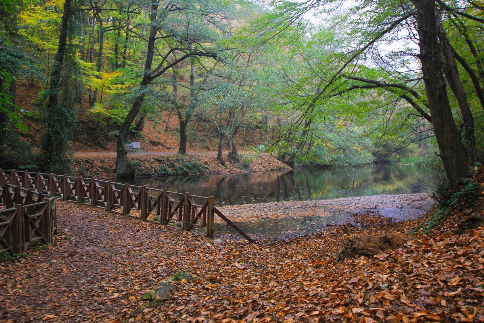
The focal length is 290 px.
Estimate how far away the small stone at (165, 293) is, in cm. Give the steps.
Edges: (155, 294), (176, 290)
Actual span ≈ 34.4 cm
Span in pixels = √((176 − 155)² + (294 − 290)²) = 21 px
Depth = focal length × actual span ÷ span in pixels = 290 × 34.4 ÷ 21 = 475.0 cm
